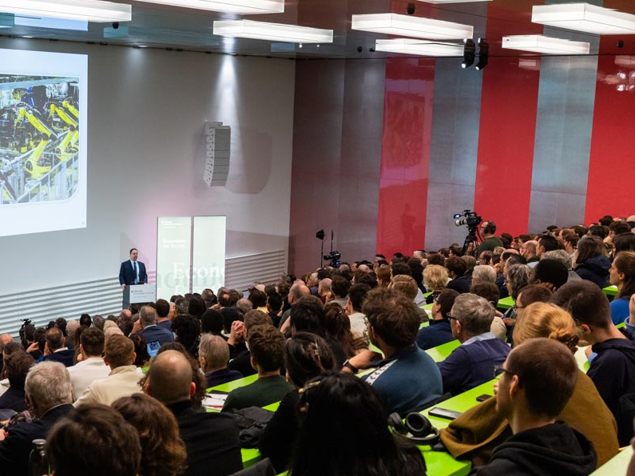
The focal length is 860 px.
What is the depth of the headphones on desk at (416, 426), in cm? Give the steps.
Endpoints: (389, 414), (438, 439)
True size ≈ 21.3 cm
Size in the image = √((438 - 389)² + (439 - 414)²) = 55 px
Distance = focal length × true size / size in the image = 860 × 21.3 / 55 = 333.1 cm
